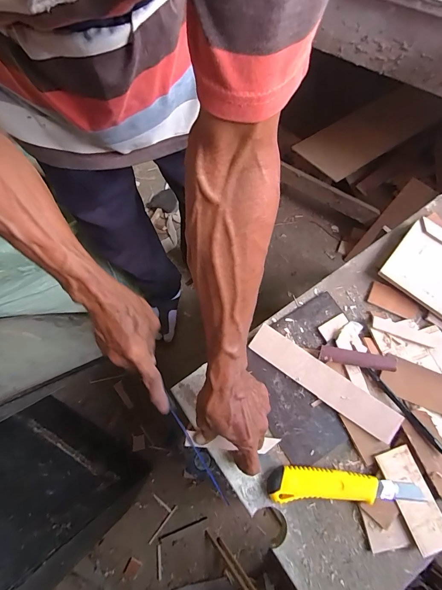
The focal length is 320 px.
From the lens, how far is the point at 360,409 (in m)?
0.42

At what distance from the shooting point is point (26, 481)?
1.589ft

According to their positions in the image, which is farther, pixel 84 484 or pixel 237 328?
pixel 84 484

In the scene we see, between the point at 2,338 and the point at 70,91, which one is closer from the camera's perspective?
the point at 70,91

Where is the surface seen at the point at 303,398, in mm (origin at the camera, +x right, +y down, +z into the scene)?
(114, 142, 435)

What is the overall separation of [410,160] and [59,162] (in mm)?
1214

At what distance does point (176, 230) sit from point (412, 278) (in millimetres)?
881

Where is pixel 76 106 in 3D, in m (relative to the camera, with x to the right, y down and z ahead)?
(-0.172, -0.224, 0.377)

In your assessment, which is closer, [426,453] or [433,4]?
[426,453]

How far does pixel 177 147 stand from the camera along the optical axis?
522 mm

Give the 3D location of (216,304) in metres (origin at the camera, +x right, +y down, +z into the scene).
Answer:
(-0.004, 0.009, 0.299)

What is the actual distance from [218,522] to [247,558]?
0.345 ft

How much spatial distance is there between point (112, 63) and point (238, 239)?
254mm

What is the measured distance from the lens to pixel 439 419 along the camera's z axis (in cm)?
42.1

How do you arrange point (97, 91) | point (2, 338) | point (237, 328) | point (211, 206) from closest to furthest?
point (211, 206), point (237, 328), point (97, 91), point (2, 338)

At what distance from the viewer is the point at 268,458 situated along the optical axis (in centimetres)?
41.4

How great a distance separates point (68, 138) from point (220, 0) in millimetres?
389

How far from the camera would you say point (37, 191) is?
324mm

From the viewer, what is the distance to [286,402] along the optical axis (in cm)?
43.4

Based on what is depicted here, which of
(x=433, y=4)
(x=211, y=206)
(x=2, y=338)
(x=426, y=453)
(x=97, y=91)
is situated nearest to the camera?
(x=211, y=206)

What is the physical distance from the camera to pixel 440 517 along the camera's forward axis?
38.0 cm

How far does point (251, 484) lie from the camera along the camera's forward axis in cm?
40.1

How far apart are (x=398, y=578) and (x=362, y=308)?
1.081ft
